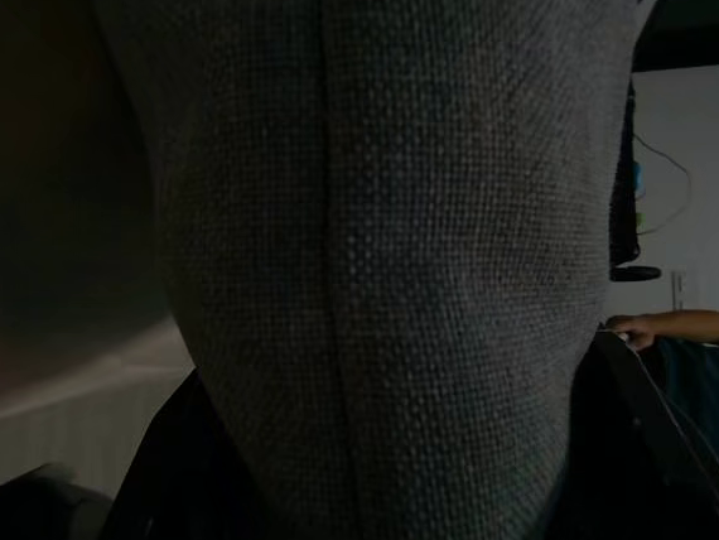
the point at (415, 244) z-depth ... 5.6 centimeters
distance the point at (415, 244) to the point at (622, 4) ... 4.7 centimeters
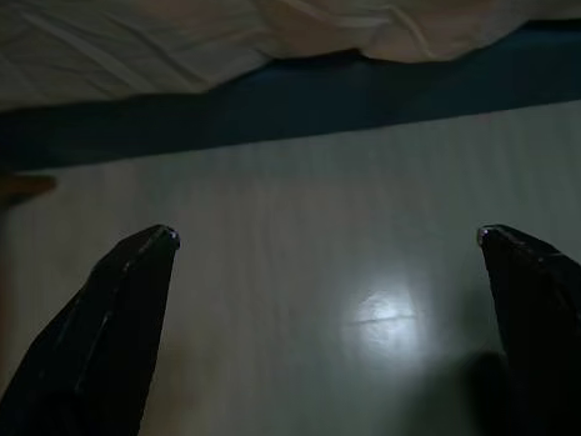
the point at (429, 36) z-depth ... 54.2 centimeters
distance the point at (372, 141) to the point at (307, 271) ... 21.4 centimeters
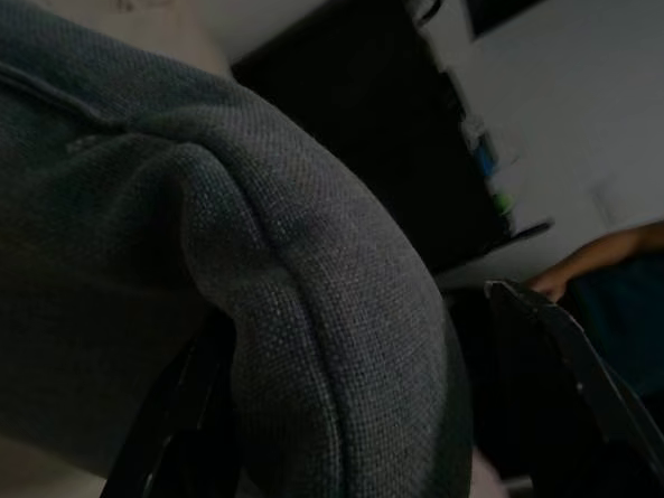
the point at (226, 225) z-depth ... 7.6 centimeters
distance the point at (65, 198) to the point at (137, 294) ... 2.3 centimeters
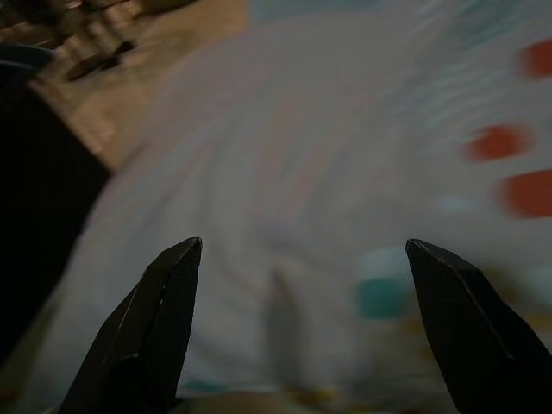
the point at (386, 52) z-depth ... 23.6 centimeters
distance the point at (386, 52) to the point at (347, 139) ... 9.0 centimeters
